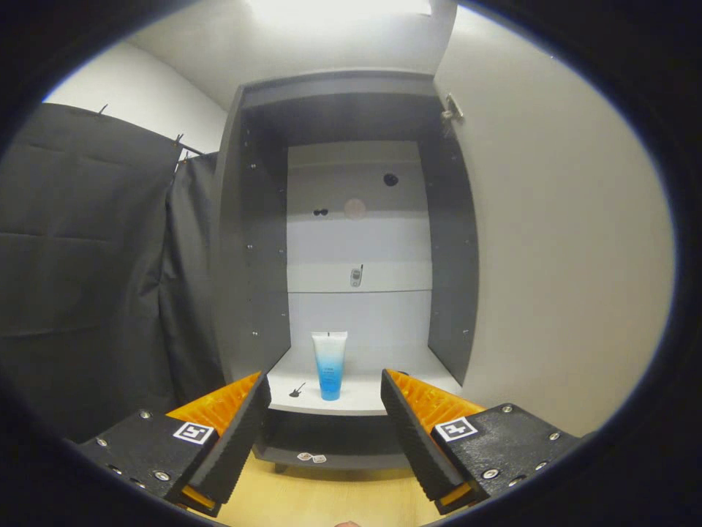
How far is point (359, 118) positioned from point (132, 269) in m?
1.010

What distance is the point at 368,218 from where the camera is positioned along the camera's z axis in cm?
55.4

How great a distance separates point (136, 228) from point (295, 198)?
30.95 inches

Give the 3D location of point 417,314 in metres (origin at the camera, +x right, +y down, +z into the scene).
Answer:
(0.156, 0.133, 0.532)

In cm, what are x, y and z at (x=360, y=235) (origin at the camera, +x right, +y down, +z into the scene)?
(2.3, -7.5, 55.0)

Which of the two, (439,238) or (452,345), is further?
(439,238)

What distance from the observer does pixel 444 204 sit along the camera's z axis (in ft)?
1.391

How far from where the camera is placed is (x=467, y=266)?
0.338 metres

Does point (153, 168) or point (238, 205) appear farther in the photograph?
point (153, 168)

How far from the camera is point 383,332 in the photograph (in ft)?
1.752

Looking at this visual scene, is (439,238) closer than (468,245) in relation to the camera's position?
No

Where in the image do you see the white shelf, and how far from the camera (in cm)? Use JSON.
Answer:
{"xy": [366, 399], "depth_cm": 31.2}

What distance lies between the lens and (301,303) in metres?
0.542

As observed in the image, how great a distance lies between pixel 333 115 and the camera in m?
0.390

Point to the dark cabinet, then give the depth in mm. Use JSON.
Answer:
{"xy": [253, 241], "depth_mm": 371}

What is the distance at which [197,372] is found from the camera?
73.8cm

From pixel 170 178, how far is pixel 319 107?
1.064 metres

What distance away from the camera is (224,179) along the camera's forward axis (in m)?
0.276

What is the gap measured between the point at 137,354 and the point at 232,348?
2.552ft
